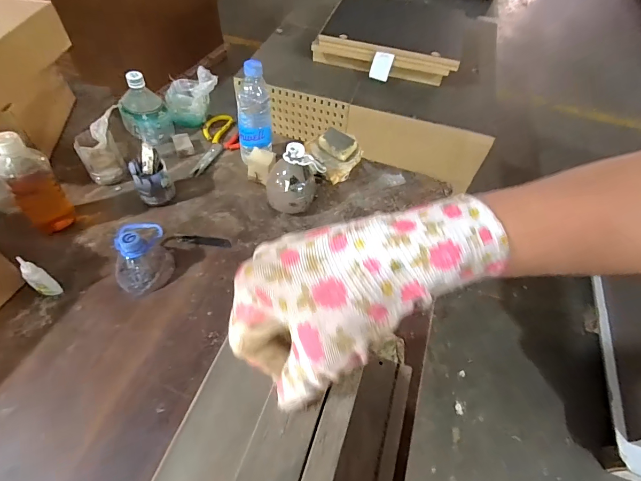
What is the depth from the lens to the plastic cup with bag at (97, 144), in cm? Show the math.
Opposite edges: (106, 109), (117, 183)
Physical size parallel to the image plane ≈ 14.5 cm
Size in pixels = √((117 - 106)² + (183 - 109)²) = 75 px
Focal length ≈ 360 px
Depth = focal length · physical size / size in pixels = 360 · 14.5 / 75 = 69.6 cm
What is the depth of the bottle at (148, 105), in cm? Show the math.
Opposite edges: (126, 72), (158, 145)
Physical size parallel to the image plane ≈ 17.0 cm
Size in pixels = √((158 - 126)² + (145 - 72)²) = 80 px
Depth = focal length · physical size / size in pixels = 360 · 17.0 / 80 = 76.5 cm
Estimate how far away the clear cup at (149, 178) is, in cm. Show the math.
Opposite edges: (142, 143), (168, 202)
Physical size parallel to the image plane ≈ 12.3 cm
Size in pixels = √((168 - 142)² + (202 - 143)²) = 64 px
Depth = focal length · physical size / size in pixels = 360 · 12.3 / 64 = 69.2 cm
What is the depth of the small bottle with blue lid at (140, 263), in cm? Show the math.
Opposite edges: (141, 222), (141, 295)
Physical size parallel to the image plane ≈ 11.7 cm
Size in pixels = 295 - 222 = 73 px
Depth = focal length · physical size / size in pixels = 360 · 11.7 / 73 = 57.7 cm
